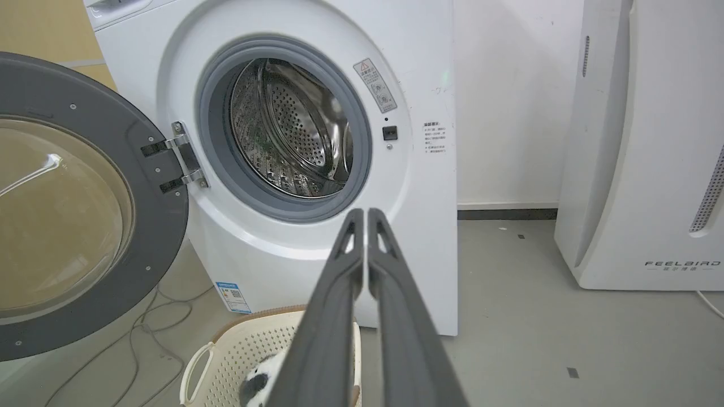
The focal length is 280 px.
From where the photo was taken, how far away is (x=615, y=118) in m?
0.501

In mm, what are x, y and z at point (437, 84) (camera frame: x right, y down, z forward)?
(104, -156, 371)

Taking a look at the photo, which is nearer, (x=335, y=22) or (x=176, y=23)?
(x=335, y=22)

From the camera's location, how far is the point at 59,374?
708mm

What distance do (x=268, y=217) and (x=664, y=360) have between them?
84.0 centimetres

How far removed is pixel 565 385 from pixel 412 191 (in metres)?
0.475

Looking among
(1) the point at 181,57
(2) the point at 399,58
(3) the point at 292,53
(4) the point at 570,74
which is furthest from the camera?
(4) the point at 570,74

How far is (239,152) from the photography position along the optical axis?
0.617 metres

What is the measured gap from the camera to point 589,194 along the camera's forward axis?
1.962ft

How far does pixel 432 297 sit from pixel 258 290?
424 mm

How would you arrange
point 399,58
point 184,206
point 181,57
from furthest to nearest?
point 184,206 > point 181,57 > point 399,58

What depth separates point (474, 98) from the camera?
82.1 cm

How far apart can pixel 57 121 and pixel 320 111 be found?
0.573 meters

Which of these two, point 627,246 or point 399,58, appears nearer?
point 399,58

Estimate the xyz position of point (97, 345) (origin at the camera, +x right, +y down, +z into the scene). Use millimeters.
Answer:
(-781, 432, 785)

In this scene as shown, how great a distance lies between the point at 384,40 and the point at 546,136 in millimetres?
694

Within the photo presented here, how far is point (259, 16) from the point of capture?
0.405 m

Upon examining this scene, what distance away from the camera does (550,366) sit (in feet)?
1.771

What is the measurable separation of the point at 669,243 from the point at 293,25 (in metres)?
0.831

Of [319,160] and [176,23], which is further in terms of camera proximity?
[319,160]

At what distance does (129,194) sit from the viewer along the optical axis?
0.481 metres

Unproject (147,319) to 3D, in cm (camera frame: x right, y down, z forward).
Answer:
(-67.3, 37.7, 85.5)

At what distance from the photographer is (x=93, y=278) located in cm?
45.8
